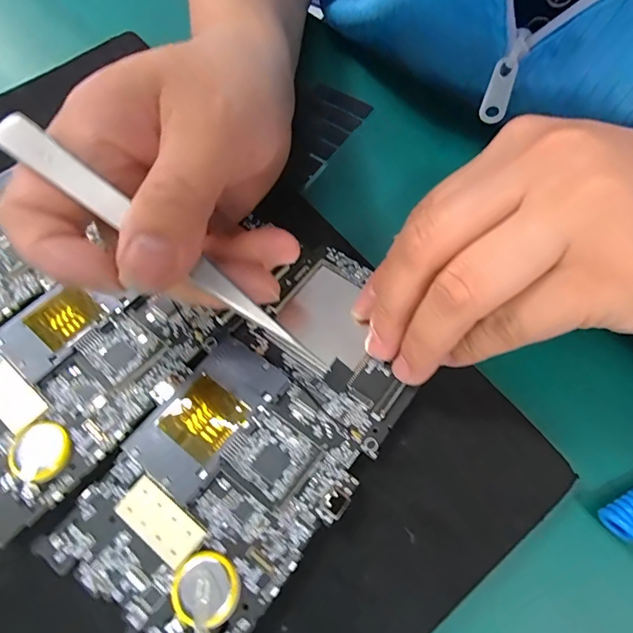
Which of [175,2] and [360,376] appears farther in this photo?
[175,2]

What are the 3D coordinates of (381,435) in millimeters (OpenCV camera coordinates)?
(24, 44, 162)

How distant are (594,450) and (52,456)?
0.20m

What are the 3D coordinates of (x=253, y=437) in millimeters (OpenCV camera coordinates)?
(-23, 45, 163)

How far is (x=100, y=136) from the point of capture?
137 mm

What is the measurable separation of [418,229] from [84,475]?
5.63 inches

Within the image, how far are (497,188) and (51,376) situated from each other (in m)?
0.17

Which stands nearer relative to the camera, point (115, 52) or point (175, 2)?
point (115, 52)

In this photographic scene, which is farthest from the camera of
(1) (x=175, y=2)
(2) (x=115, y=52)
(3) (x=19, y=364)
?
(1) (x=175, y=2)

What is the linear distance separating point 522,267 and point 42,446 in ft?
0.56

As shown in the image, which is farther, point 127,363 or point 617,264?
point 127,363

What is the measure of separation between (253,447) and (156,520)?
39 mm

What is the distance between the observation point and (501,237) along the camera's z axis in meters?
0.12

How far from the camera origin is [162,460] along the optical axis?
6.15 inches

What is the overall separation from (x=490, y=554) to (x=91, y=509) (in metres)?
0.14

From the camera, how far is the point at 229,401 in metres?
0.17

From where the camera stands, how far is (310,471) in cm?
15.6

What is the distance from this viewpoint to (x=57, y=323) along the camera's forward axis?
18.5 cm

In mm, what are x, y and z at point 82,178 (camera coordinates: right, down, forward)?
(-73, -43, 140)

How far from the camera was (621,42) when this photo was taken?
157 millimetres

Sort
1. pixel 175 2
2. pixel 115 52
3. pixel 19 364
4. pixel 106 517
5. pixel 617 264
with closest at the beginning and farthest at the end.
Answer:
1. pixel 617 264
2. pixel 106 517
3. pixel 19 364
4. pixel 115 52
5. pixel 175 2

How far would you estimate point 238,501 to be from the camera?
152 mm

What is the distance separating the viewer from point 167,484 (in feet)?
0.50
